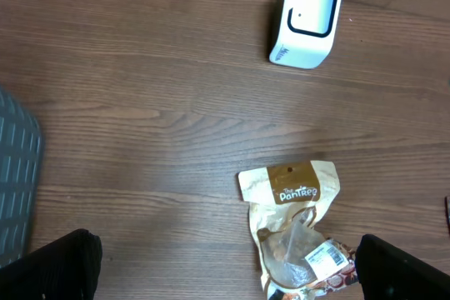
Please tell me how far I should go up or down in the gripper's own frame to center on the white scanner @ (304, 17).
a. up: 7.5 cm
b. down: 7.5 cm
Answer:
a.
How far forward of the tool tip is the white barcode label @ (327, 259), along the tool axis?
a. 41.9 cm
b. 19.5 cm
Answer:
b.
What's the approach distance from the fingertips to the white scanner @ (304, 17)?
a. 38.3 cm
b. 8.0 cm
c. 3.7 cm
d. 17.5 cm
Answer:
a.
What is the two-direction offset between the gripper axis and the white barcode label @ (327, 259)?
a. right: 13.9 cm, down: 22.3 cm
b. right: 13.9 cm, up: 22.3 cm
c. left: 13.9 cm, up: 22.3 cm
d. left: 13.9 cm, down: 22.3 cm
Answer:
a.
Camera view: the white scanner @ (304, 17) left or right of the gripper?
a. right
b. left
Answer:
a.
